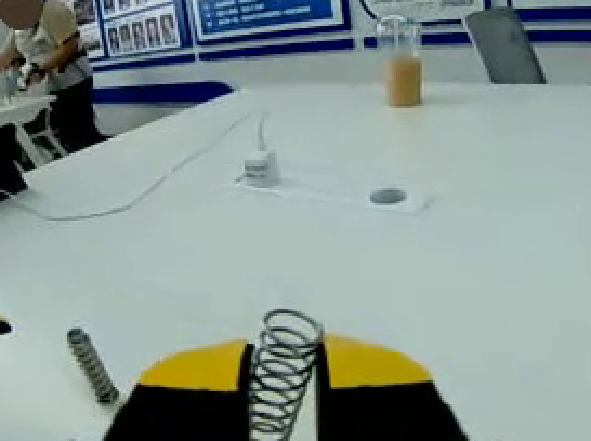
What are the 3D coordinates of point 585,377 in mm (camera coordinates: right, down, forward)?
(171, 104, 223)

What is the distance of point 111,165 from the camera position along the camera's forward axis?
75.3 centimetres

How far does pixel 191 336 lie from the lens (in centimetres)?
32.8

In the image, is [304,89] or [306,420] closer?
[306,420]

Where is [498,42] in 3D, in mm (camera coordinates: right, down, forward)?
(542, -446, 1042)

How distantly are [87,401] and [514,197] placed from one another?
16.82 inches

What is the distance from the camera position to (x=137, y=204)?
0.58 m

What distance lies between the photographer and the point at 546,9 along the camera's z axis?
163.9cm

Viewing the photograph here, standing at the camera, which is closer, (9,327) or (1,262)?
(9,327)

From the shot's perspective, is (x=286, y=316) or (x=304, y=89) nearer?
(x=286, y=316)

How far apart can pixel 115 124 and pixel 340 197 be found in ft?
13.09

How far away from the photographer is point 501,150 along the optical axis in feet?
1.85

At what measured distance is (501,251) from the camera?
36.2cm

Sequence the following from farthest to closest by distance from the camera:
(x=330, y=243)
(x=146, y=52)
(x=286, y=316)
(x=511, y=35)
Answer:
(x=146, y=52), (x=511, y=35), (x=330, y=243), (x=286, y=316)

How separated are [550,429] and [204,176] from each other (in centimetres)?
54.5

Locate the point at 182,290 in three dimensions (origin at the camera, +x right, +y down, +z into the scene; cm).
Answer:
(-9.6, 6.3, 38.6)

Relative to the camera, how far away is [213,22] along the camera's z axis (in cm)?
274.6

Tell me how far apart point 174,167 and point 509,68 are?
875mm

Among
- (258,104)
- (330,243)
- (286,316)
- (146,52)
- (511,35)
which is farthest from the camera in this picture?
(146,52)

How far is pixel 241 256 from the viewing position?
428 millimetres

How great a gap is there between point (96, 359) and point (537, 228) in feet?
1.22

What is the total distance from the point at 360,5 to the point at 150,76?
1.95 meters

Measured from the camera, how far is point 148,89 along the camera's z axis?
11.351 ft
